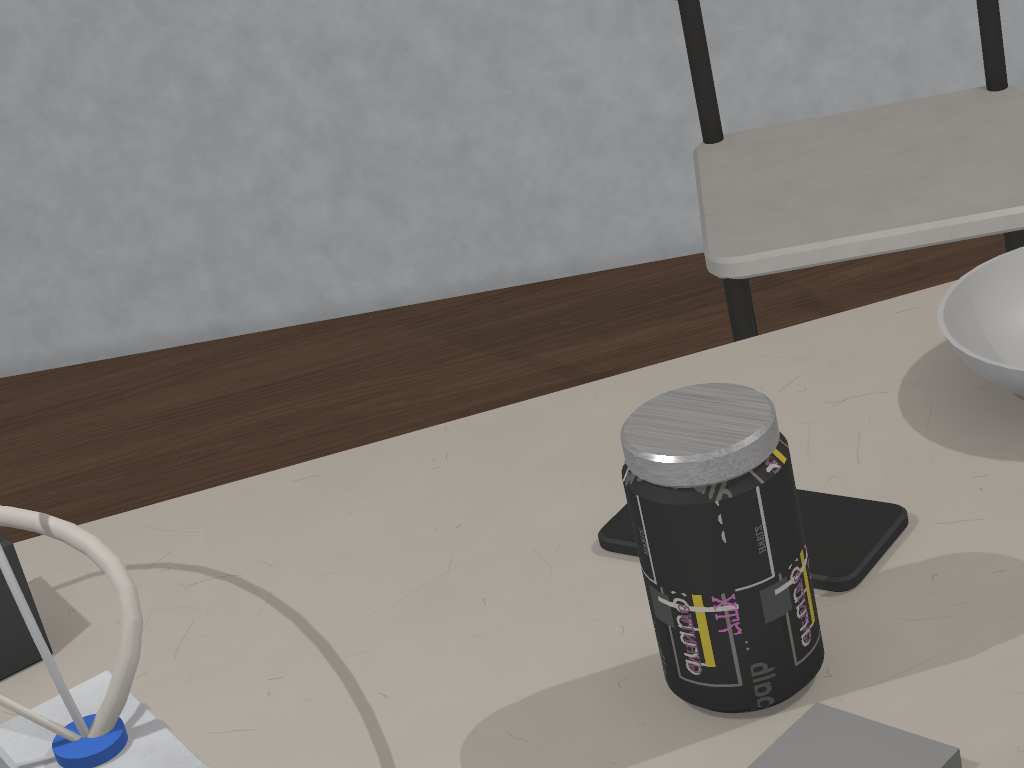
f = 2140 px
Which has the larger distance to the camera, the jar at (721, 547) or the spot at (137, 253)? the spot at (137, 253)
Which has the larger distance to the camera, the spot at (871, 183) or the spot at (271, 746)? the spot at (871, 183)
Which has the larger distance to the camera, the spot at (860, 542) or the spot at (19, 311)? the spot at (19, 311)
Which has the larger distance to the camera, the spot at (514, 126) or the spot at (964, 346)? the spot at (514, 126)
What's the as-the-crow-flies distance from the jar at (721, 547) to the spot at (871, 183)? 6.0 feet
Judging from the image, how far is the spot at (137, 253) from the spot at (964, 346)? 9.1 feet
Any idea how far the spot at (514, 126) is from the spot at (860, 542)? 8.7 feet
